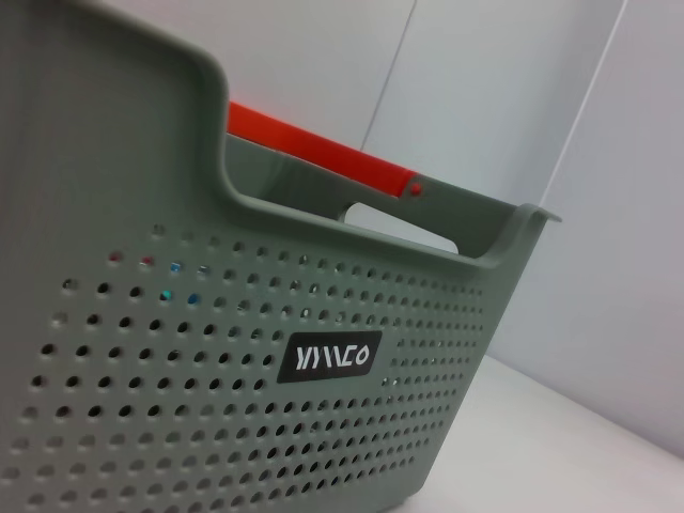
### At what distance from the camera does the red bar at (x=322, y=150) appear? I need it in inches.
Approx. 20.9 in

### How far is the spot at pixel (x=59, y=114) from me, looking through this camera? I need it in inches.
Approx. 6.5 in

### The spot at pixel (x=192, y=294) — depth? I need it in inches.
Approx. 8.4 in

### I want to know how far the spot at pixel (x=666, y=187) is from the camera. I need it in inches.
Approx. 32.1 in

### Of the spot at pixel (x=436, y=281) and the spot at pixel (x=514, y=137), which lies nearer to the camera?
The spot at pixel (x=436, y=281)

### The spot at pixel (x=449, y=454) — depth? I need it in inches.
Approx. 19.9 in

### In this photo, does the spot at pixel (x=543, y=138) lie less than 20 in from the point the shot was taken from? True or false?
False

